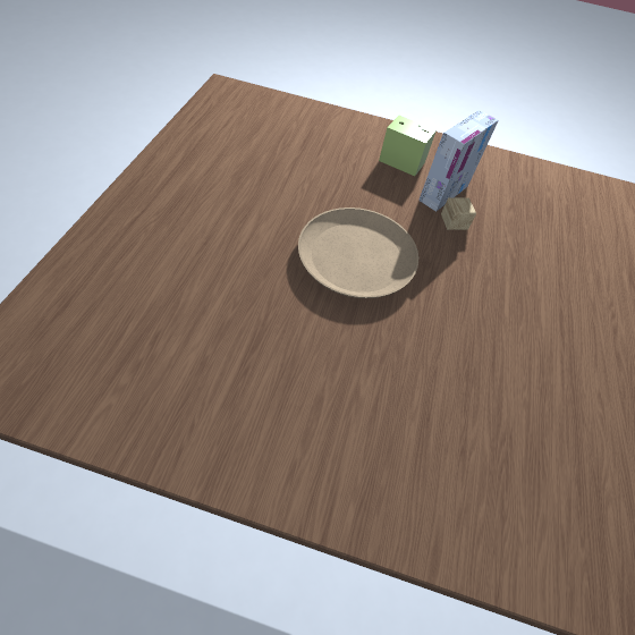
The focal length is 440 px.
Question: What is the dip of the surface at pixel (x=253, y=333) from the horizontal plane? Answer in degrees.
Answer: approximately 0°

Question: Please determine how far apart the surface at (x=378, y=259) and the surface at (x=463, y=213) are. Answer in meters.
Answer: approximately 0.170m

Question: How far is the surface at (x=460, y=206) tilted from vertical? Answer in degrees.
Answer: approximately 89°

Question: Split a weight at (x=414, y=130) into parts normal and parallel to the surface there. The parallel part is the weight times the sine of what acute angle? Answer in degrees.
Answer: approximately 0°

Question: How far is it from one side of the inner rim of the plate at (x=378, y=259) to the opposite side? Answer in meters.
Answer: approximately 0.183m

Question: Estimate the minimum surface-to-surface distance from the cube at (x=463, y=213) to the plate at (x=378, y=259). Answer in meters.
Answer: approximately 0.086m

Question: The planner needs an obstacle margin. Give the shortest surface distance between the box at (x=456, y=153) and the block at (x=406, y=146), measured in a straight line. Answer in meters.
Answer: approximately 0.046m

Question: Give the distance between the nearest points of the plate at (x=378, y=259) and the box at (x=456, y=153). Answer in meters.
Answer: approximately 0.100m

